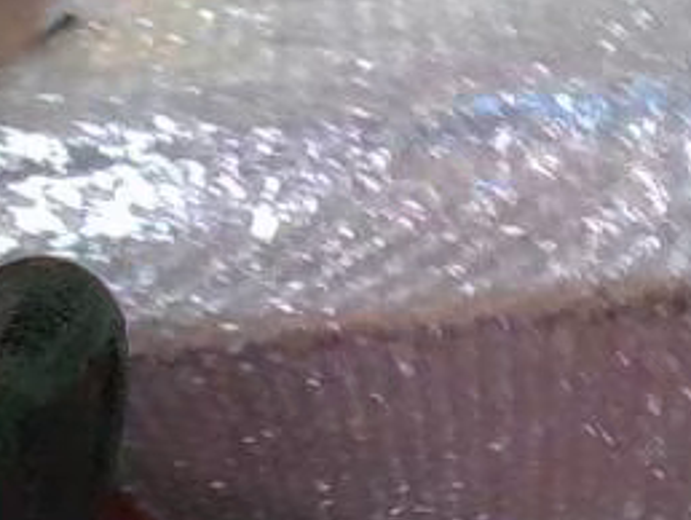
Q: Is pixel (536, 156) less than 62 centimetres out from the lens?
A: yes
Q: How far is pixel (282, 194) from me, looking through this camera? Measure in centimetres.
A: 29.6 centimetres
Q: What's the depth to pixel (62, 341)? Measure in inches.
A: 3.5 inches
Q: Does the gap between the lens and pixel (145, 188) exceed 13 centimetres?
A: yes
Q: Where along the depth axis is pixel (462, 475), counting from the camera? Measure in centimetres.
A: 38.0 centimetres
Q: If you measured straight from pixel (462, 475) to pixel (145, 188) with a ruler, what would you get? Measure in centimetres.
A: 15.8 centimetres
